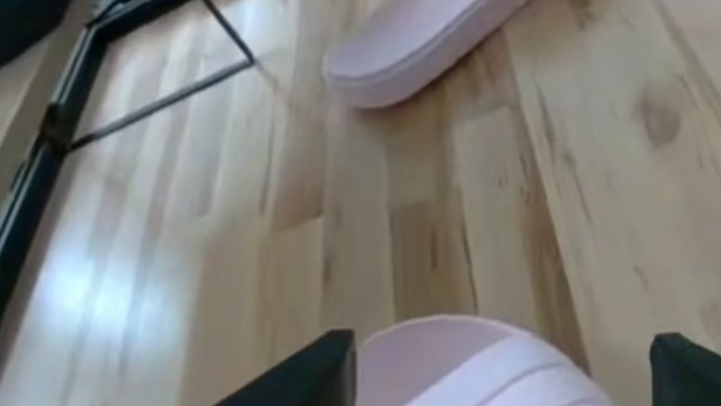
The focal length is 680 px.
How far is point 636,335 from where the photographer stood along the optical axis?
0.268 metres

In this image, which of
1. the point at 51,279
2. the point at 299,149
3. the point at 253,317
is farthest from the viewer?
the point at 51,279

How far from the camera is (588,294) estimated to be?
29.2cm

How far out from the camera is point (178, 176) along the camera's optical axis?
53.9 cm

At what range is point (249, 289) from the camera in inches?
16.36

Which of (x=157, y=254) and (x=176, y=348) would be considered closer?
(x=176, y=348)

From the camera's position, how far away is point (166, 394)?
395 mm

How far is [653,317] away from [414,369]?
0.104 meters

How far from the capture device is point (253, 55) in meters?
0.603

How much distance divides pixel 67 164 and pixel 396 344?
46.3 centimetres

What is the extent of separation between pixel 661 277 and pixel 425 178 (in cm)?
15.5

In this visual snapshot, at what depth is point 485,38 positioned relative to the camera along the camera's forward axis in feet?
1.471

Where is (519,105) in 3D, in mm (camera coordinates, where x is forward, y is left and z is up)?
(392, -93, 57)

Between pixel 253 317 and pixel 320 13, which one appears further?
pixel 320 13

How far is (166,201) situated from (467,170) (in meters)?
0.249

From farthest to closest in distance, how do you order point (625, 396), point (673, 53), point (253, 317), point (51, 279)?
point (51, 279), point (253, 317), point (673, 53), point (625, 396)

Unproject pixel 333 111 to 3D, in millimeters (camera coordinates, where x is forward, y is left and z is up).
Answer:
(487, 17, 63)

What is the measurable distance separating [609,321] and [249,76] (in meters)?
0.393

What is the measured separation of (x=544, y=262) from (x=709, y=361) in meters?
0.233

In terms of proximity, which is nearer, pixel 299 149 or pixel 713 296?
pixel 713 296

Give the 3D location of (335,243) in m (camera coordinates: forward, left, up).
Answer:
(0.401, 0.014, -0.024)

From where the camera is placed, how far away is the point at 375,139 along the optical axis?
44.2 cm

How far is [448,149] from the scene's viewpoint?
40.0 centimetres
